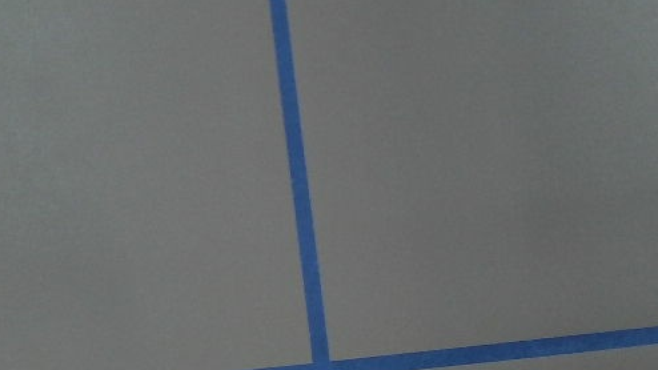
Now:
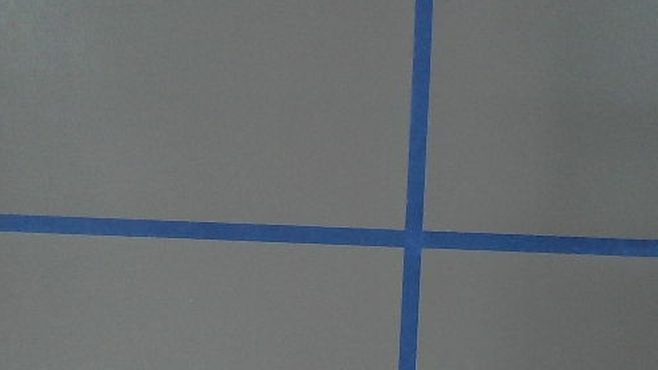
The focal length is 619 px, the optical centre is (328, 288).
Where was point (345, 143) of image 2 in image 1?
[243, 286]
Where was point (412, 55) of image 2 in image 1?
[295, 194]
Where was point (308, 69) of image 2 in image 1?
[198, 223]
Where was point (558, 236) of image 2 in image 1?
[468, 346]
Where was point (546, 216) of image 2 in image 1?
[452, 328]
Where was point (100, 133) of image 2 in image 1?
[11, 313]
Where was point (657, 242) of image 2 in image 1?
[570, 337]
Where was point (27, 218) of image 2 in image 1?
out of view
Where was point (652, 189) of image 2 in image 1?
[554, 285]
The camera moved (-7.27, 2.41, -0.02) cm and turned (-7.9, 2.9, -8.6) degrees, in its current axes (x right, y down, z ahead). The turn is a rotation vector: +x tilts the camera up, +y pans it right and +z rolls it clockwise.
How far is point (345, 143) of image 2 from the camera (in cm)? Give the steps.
Match in image 1: (243, 286)
Lens distortion: small
Corrected for the turn = (243, 286) rotated by (7.9, -2.9, 8.6) degrees = (217, 185)
Parallax in x = 217 − 345 = -128 px
Pixels from centre = 217 − 328 = -111 px
Depth = (focal length × move right − pixels from centre × move ahead) / parallax = (619 × (-7.27) − (-111) × (-0.02)) / (-128) = (-4500.13 − 2.22) / (-128) = -4502.35 / (-128) = 35.2 cm
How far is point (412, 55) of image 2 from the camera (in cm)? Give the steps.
Match in image 1: (295, 194)
Lens distortion: small
Corrected for the turn = (295, 194) rotated by (7.9, -2.9, 8.6) degrees = (284, 98)
Parallax in x = 284 − 412 = -128 px
Pixels from centre = 284 − 328 = -44 px
Depth = (focal length × move right − pixels from centre × move ahead) / parallax = (619 × (-7.27) − (-44) × (-0.02)) / (-128) = (-4500.13 − 0.88) / (-128) = -4501.01 / (-128) = 35.2 cm
